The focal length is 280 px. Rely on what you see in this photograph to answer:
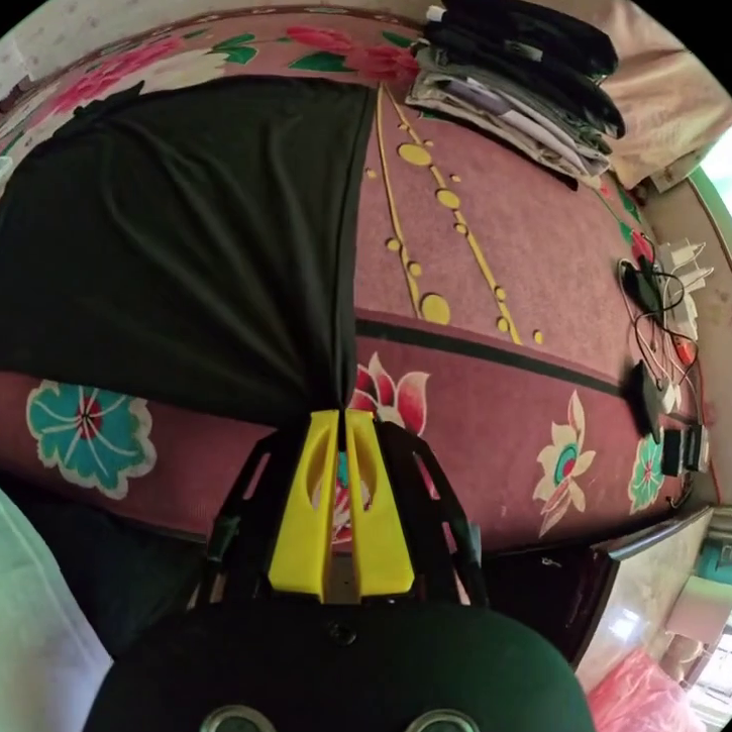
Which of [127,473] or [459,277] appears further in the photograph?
[459,277]

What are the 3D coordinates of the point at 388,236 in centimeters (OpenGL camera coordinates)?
(3.0, 16.5, -34.7)

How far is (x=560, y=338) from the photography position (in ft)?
1.235

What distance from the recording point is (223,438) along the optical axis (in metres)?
0.252

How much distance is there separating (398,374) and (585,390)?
0.318 meters

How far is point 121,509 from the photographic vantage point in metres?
0.213

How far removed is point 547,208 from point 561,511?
534mm

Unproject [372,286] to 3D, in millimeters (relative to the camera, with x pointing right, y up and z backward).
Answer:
(8, 93, -325)

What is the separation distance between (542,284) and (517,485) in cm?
29.9

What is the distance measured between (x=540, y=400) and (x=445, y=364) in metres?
0.155

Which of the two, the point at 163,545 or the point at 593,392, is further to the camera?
the point at 593,392

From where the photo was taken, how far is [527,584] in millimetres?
295

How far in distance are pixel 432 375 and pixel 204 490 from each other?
0.277 metres

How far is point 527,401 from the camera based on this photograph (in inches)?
13.39

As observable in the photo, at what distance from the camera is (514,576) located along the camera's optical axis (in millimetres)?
307

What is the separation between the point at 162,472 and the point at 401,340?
297 millimetres

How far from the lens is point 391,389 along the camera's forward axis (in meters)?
0.302

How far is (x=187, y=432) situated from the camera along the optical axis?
245mm

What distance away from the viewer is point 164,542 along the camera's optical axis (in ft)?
0.731

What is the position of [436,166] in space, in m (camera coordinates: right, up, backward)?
(0.121, 0.333, -0.407)
